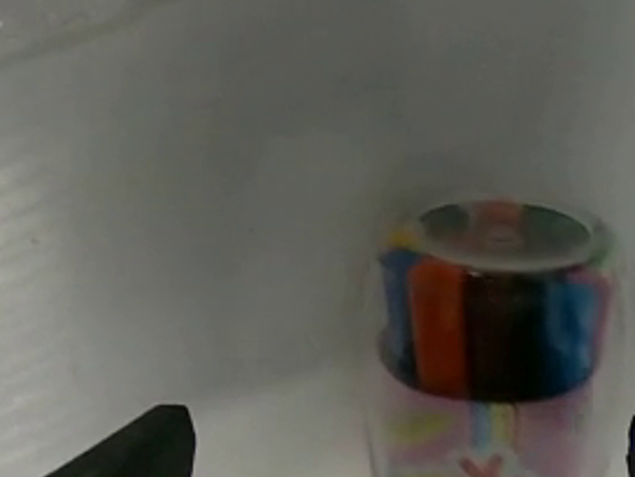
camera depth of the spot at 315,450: 190 millimeters
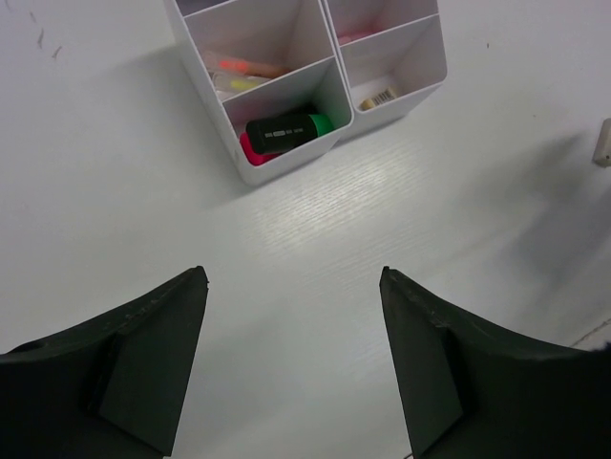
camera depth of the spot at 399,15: 339 millimeters
